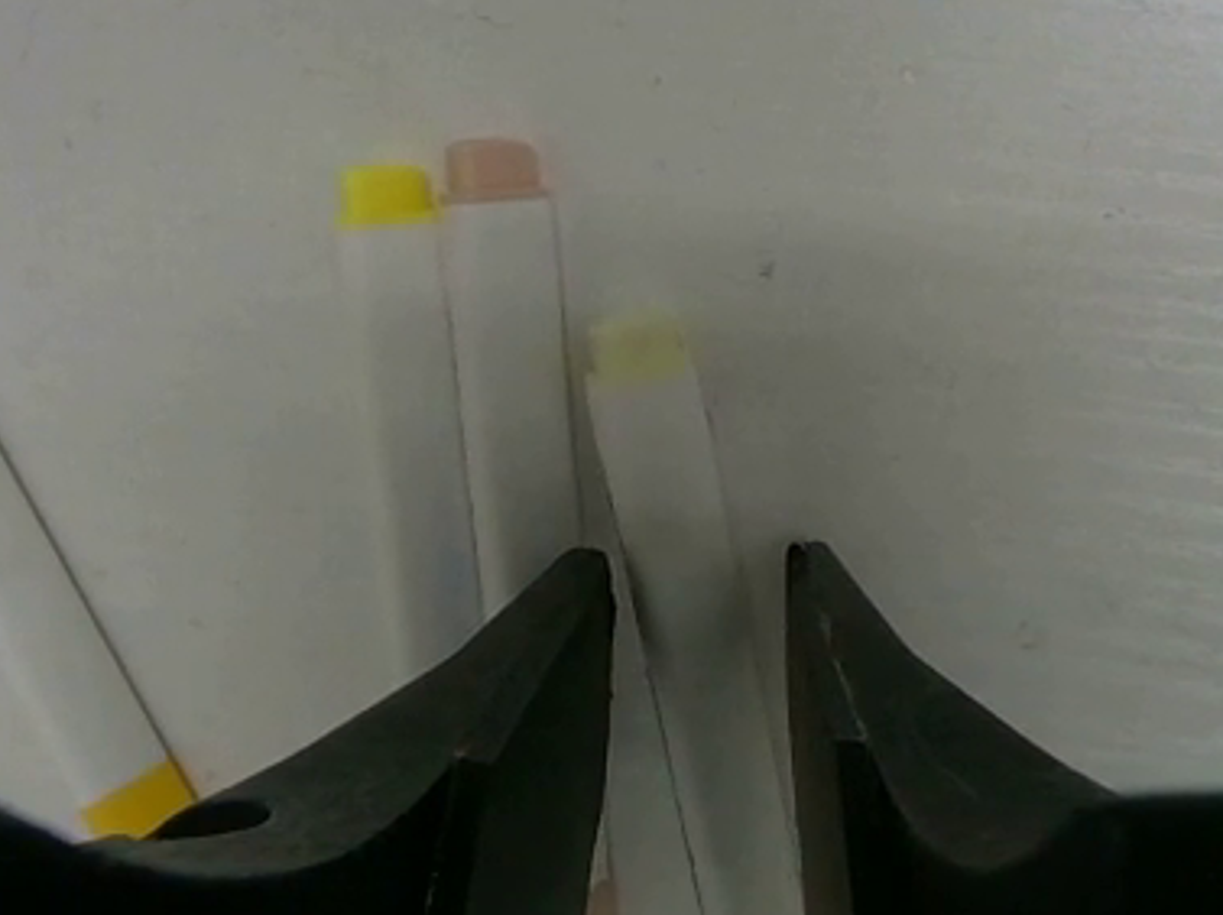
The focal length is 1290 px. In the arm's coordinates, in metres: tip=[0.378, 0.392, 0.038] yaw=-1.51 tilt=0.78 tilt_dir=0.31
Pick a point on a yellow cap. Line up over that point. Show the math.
Yellow cap: pixel (381, 196)
Going straight down, the gripper lands at: (702, 570)
Error right in the picture ≈ -0.036 m
Error up in the picture ≈ 0.044 m
Picture right, in the arm's axes = (cos(yaw), sin(yaw)) = (cos(-1.51), sin(-1.51)) = (0.061, -0.998)
Picture up, in the arm's axes = (-sin(yaw), cos(yaw)) = (0.998, 0.061)
Move = error right · picture right + error up · picture up = -0.036 · (0.061, -0.998) + 0.044 · (0.998, 0.061) = (0.042, 0.039) m
Goal = tip + move = (0.378, 0.392) + (0.042, 0.039) = (0.420, 0.431) m
Length of the move = √(0.042² + 0.039²) = 0.057 m
Already lined up (within 0.02 m)? 0.057 ≥ 0.02, so no
